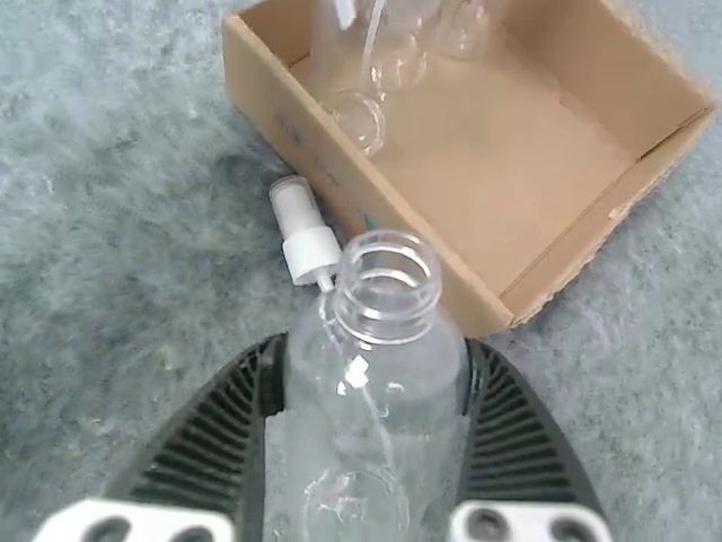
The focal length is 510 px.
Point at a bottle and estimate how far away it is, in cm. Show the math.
Position in the image: (377, 377)
Edge pixels: (284, 386), (468, 386)
Span in the image = 468 - 284 = 184 px
Physical span: about 4.4 cm
Distance from the camera = focal length * physical span / span in the image = 510 * 4.4 / 184 = 12.2 cm
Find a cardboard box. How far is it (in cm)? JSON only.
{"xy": [522, 151], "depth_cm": 26.7}
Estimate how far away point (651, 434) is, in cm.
23.7
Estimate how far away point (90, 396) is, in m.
0.193
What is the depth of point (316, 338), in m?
0.119
